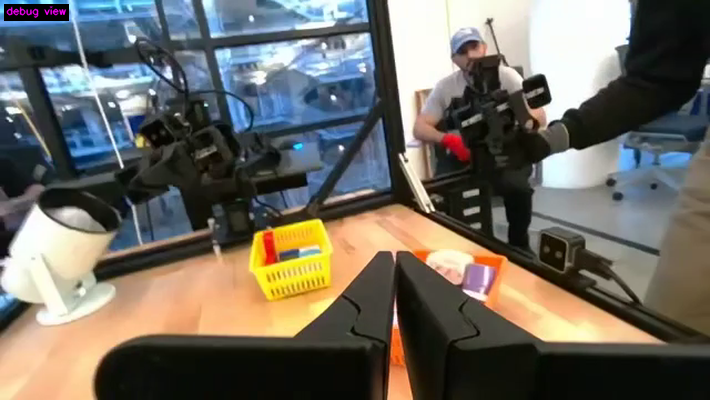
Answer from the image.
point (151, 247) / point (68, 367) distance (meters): 0.35
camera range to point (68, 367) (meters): 0.42
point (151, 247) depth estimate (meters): 0.75
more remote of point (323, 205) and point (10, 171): point (10, 171)
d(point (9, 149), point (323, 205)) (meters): 2.54
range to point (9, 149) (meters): 2.21
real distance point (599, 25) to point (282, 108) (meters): 2.49
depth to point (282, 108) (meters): 2.47
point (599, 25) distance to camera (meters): 2.72
